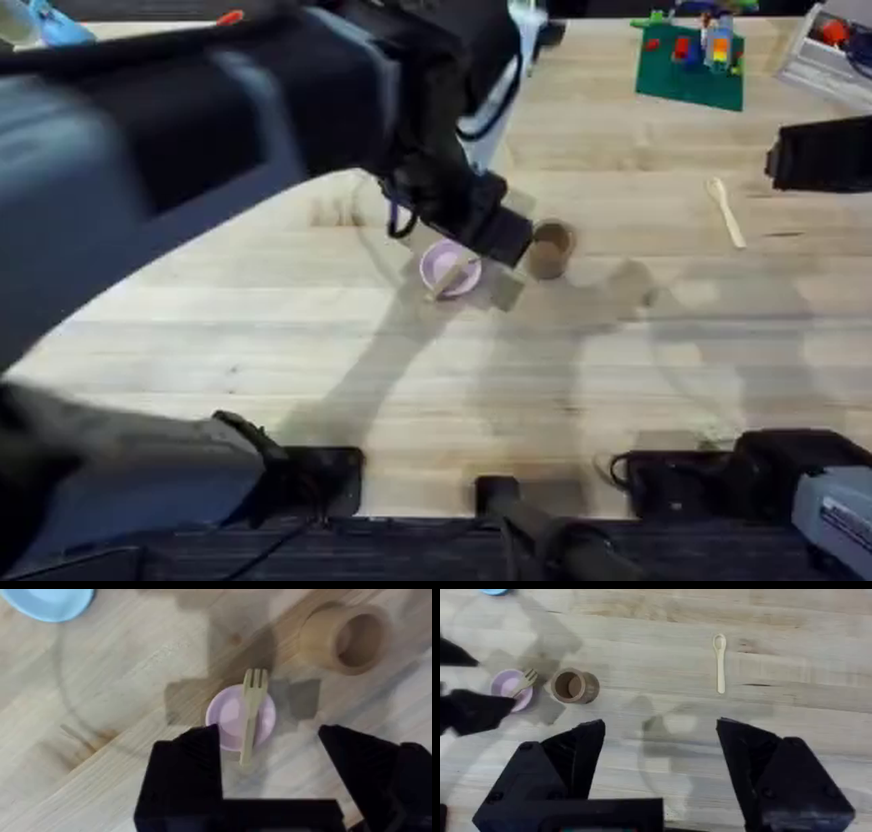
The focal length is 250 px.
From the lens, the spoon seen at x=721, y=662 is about 46.0cm away.
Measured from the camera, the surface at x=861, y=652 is 46.2cm away.
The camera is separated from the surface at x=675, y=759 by 45.8cm.
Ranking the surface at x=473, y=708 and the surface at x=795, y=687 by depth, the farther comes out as the surface at x=795, y=687.
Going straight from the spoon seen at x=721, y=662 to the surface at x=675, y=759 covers 20.0cm.
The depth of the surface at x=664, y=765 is 45.8cm.
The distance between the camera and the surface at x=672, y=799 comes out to 45.6cm.
